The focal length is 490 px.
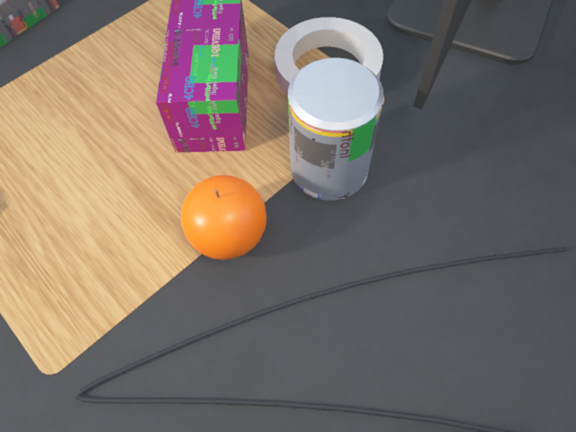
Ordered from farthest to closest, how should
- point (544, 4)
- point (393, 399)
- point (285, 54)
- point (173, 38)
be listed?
1. point (544, 4)
2. point (285, 54)
3. point (173, 38)
4. point (393, 399)

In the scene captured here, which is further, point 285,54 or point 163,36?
point 163,36

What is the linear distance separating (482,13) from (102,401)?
552mm

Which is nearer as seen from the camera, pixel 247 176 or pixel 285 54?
pixel 247 176

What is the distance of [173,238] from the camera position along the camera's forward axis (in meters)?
0.441

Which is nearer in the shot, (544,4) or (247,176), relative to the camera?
(247,176)

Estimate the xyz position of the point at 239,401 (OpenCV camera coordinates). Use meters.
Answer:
(-0.036, 0.140, 0.369)

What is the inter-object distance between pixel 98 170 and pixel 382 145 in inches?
11.06

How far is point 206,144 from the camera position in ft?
1.557

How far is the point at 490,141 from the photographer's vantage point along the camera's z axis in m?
0.484

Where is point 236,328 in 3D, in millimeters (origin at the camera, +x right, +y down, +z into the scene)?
(-42, 92, 400)

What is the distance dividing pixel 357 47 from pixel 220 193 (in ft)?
0.835

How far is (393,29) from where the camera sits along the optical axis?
56.4 centimetres

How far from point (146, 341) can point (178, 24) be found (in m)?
0.293

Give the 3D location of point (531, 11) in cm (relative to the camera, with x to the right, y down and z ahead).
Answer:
(27.8, -23.4, 55.8)

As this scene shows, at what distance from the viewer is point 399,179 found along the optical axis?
46.5 centimetres

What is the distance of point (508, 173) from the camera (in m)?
0.466

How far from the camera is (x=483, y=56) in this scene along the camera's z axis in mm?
536

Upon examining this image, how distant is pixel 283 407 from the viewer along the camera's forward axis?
36.9cm

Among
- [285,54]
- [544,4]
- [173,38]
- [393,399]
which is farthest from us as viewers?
[544,4]

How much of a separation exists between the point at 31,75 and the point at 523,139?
1.729ft

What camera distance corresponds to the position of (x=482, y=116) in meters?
0.499

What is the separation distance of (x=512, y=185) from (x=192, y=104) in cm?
30.4
